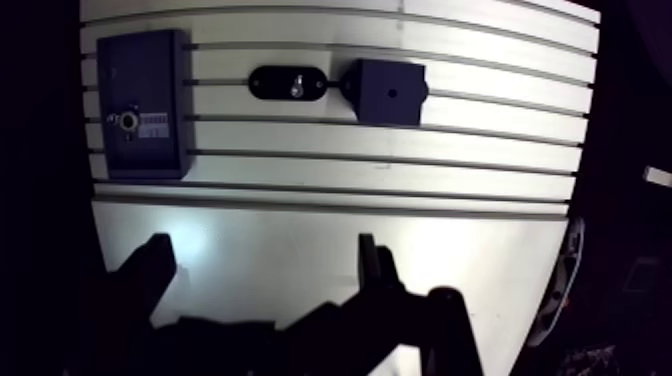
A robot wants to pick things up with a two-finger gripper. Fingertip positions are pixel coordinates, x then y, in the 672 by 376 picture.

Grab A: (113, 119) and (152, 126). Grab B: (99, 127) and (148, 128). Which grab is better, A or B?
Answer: B

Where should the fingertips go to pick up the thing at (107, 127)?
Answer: [[130, 99], [134, 145]]

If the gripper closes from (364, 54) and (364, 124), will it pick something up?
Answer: Yes

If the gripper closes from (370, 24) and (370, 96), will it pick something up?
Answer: No

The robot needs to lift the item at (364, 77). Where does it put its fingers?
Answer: [[377, 126], [382, 55]]

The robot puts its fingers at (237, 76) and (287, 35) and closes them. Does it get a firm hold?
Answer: No

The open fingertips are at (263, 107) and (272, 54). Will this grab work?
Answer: Yes

